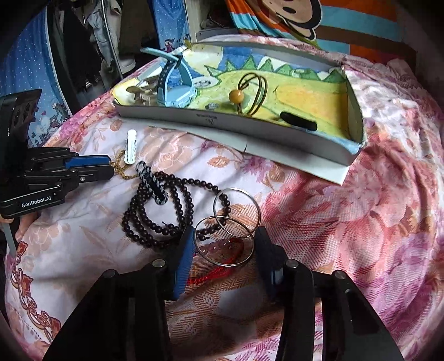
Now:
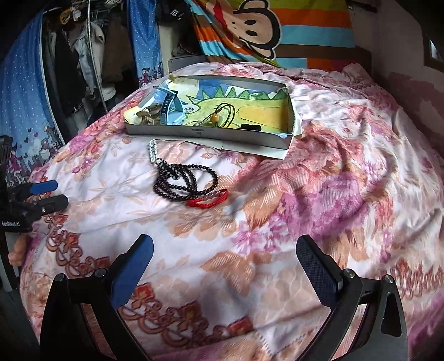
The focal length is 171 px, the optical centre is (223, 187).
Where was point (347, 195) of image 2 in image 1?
[417, 277]
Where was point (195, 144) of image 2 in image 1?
[203, 139]
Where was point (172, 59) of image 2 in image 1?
[200, 31]
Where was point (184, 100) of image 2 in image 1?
[201, 71]
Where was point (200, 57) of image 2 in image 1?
[231, 30]
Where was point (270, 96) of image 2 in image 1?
[320, 76]
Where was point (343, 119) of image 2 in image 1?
[402, 125]
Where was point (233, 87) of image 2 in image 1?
[269, 59]
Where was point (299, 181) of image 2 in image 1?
[369, 255]
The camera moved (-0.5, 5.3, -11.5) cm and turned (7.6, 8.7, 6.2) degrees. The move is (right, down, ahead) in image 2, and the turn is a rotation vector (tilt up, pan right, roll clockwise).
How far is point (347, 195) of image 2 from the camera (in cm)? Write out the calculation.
In image 1: (417, 277)
Lens distortion: too large to triangulate
Depth by eye ≈ 17.8 cm
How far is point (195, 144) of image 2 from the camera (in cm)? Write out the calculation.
In image 1: (203, 139)
Lens distortion: small
Corrected for the turn = (203, 139) rotated by (-7.6, -8.7, -6.2) degrees = (173, 165)
Disparity in x = 173 - 195 = -22 px
Pixels from centre = 173 - 223 = -50 px
Depth = (focal length · move right - pixels from centre · move ahead) / disparity = (171 · (-0.5) - (-50) · (-11.5)) / (-22) = (-85.5 - 575) / (-22) = -660.5 / (-22) = 30.0 cm
